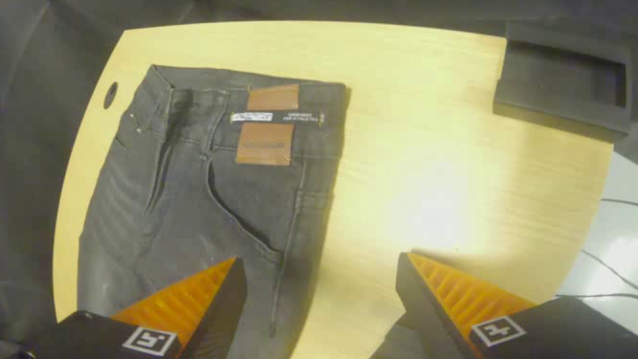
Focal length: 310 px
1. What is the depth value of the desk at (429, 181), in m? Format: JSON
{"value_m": 0.162}
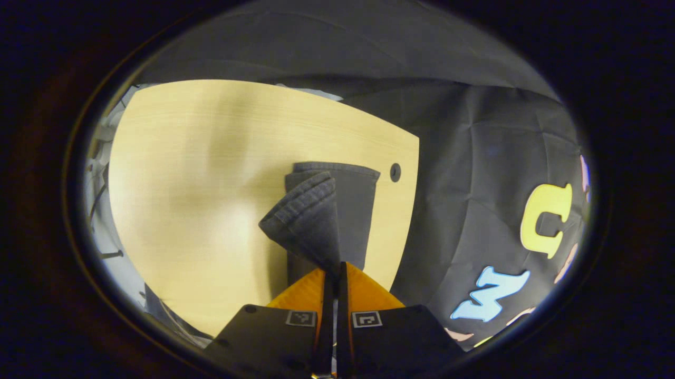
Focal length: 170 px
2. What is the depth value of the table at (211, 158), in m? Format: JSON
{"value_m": 0.207}
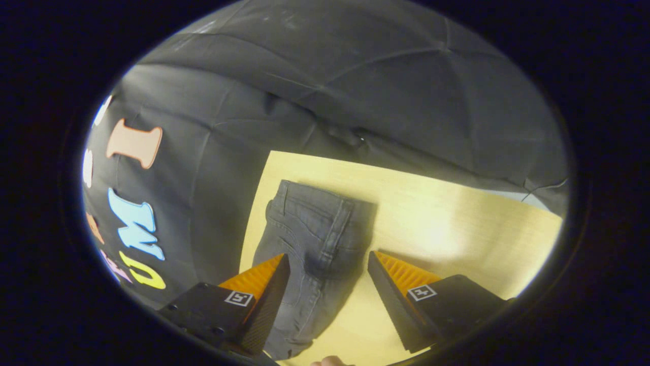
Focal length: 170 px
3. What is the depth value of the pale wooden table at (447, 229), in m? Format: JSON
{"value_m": 0.114}
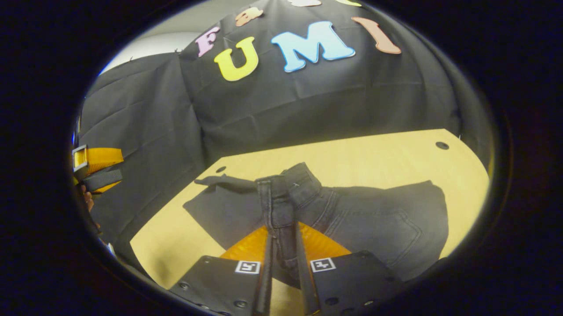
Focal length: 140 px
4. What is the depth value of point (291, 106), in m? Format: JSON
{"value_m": 0.642}
